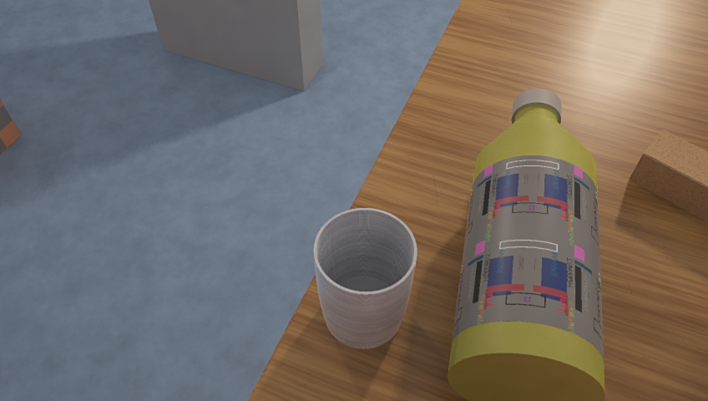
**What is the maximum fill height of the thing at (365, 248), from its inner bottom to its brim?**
0.058 meters

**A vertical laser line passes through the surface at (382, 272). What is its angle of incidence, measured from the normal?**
85°

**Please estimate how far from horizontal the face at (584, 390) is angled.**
90°

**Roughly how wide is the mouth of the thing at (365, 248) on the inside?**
0.046 meters

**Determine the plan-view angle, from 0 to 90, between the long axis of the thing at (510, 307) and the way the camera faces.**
12°

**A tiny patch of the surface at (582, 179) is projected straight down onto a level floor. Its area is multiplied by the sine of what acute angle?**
55°

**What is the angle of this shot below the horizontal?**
52°

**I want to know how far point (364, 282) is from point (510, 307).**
0.099 meters

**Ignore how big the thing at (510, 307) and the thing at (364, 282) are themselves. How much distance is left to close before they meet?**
0.023 meters

